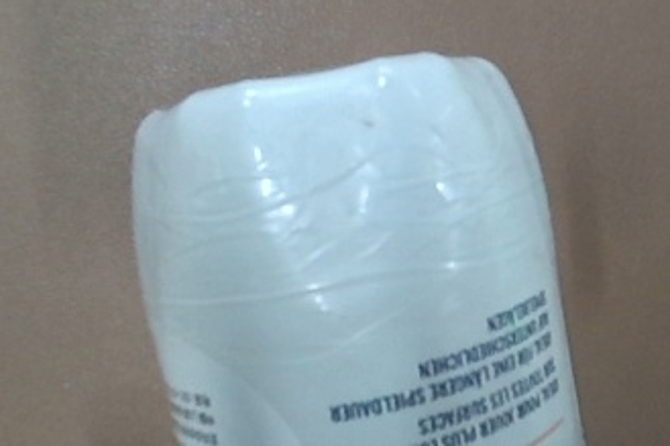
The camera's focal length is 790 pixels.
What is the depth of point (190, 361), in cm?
12.4
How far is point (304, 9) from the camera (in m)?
0.179
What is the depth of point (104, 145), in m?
0.177
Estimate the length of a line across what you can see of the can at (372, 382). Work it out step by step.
Actual span ≈ 6.8 cm
Endpoints: (171, 413), (568, 352)
Apparent span = √((568 − 171)² + (413 − 352)²) = 402 px
